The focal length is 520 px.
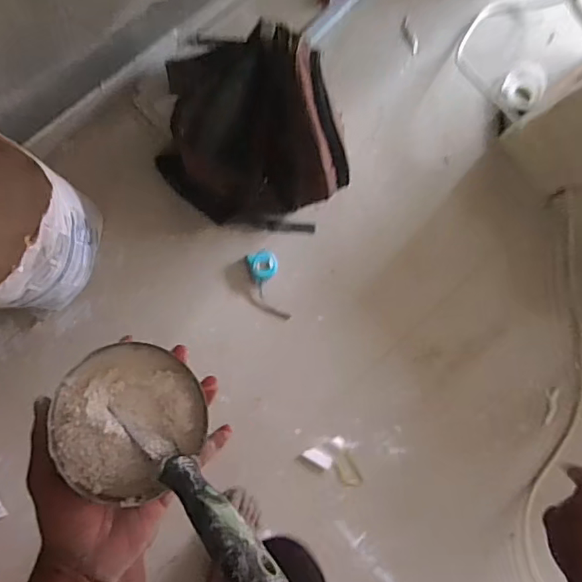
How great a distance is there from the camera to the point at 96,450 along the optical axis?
33.2 cm

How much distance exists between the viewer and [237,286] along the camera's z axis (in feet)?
4.026

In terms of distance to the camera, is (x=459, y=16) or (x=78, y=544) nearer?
(x=78, y=544)

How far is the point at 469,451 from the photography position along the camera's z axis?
1361 millimetres

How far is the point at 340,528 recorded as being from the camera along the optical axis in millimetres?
1277

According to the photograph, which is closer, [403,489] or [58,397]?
[58,397]

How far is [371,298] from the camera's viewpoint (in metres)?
1.330

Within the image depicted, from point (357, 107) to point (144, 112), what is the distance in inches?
22.12

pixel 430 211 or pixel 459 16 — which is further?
pixel 459 16

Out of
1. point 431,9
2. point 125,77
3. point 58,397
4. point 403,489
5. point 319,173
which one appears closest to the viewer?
point 58,397

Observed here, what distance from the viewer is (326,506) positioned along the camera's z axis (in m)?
1.271

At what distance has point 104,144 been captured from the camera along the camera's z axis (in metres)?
1.185

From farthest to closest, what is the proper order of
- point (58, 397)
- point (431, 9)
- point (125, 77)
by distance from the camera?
point (431, 9) > point (125, 77) > point (58, 397)

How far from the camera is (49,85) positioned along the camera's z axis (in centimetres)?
97.1

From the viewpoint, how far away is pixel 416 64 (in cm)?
145.2

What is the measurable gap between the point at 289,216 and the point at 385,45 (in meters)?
0.567

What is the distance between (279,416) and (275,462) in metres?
0.108

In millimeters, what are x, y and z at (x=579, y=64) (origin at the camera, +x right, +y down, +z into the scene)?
(790, -626, 1536)

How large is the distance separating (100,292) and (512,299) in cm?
111.7

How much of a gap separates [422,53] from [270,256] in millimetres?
715

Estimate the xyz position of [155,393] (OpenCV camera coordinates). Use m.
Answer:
(-0.096, 0.072, 0.360)

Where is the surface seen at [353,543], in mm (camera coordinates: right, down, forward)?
(145, 603, 1285)

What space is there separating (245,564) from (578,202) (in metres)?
1.409
